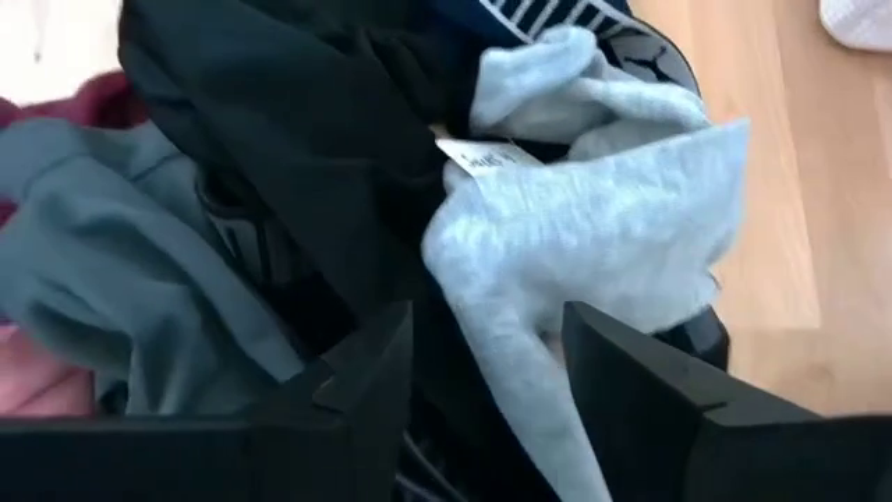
Suppose the light grey garment seen at column 602, row 229 moved straight down the image without any sideways drift. Would it end up in the left half of the frame?

no

A crop window starts centred on the image; to move it farther from the dark cloth seen at column 296, row 91, should it slide left or right?

right

